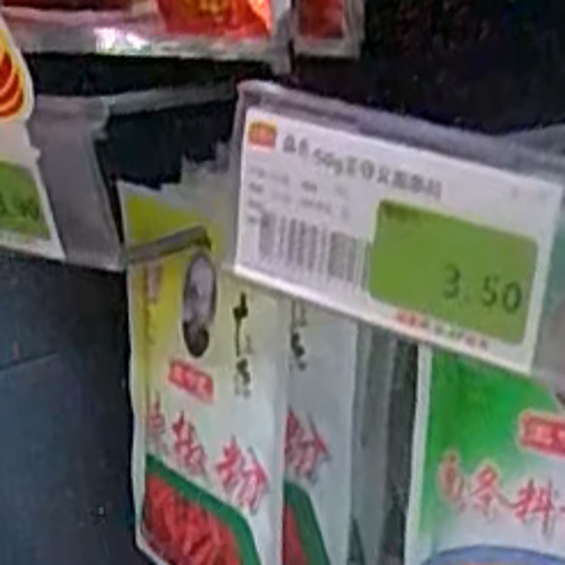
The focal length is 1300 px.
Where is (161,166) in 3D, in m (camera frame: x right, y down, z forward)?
(-0.043, -0.041, 0.473)

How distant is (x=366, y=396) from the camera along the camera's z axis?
0.437 meters

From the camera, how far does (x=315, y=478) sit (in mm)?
454

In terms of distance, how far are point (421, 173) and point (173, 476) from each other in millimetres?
232

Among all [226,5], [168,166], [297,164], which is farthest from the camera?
[168,166]

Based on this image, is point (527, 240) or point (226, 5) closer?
point (527, 240)

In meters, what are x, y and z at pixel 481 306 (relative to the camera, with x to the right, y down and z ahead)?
(0.041, 0.005, 0.276)

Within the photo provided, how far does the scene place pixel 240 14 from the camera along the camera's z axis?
0.385 metres

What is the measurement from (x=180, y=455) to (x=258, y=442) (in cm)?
5.2

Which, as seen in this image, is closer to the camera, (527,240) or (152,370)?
(527,240)

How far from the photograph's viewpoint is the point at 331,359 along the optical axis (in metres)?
0.438

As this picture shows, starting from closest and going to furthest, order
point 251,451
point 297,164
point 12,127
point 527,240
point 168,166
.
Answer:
1. point 527,240
2. point 297,164
3. point 12,127
4. point 251,451
5. point 168,166

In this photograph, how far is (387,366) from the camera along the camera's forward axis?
0.431 m

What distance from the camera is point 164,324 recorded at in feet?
1.574

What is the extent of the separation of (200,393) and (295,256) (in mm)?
159

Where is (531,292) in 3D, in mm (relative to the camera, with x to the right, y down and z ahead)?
(50, 2, 266)

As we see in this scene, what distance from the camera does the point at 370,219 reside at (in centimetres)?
28.8

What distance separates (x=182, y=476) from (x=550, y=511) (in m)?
0.145

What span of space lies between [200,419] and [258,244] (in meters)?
0.156

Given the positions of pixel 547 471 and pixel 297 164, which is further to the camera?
pixel 547 471

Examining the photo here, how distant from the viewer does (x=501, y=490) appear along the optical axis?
398 millimetres

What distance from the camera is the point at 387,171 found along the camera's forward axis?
28.1cm

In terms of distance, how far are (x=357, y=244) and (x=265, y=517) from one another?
0.567 ft
